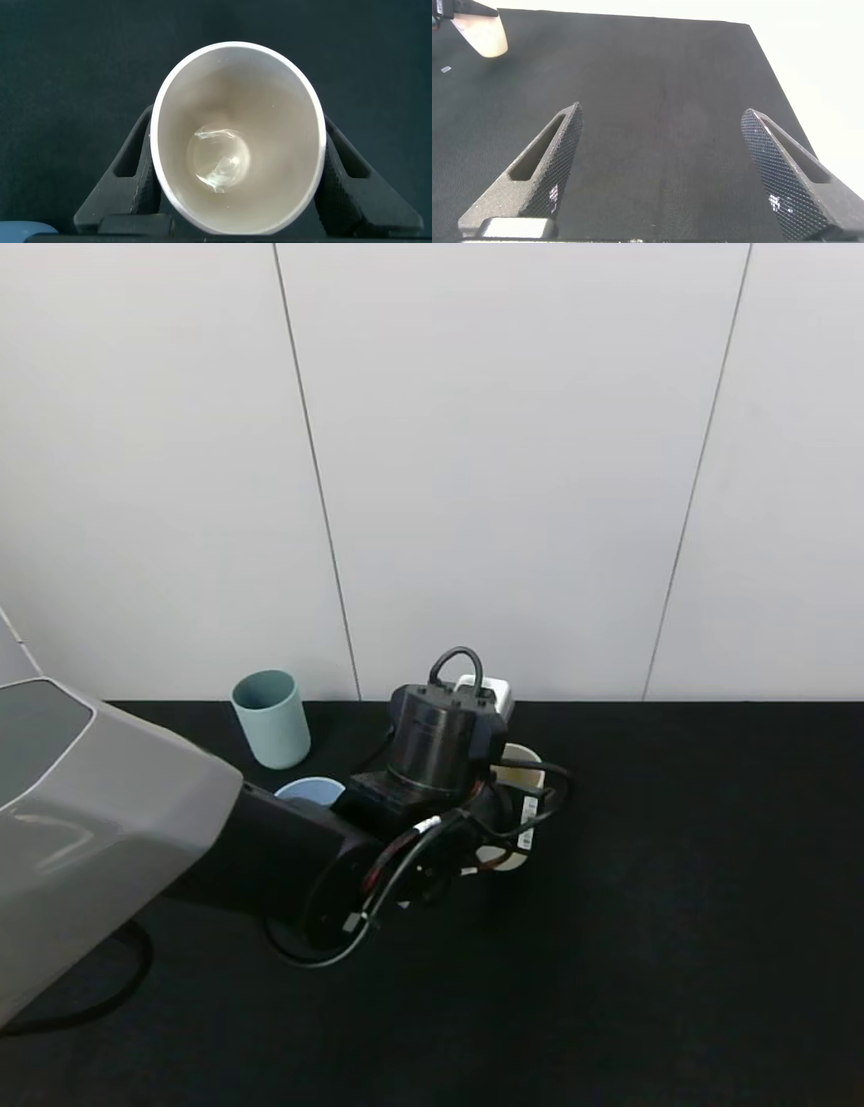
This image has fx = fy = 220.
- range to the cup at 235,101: 12 cm
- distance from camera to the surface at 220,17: 24 cm
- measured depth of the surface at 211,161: 14 cm
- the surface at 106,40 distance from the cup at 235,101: 17 cm
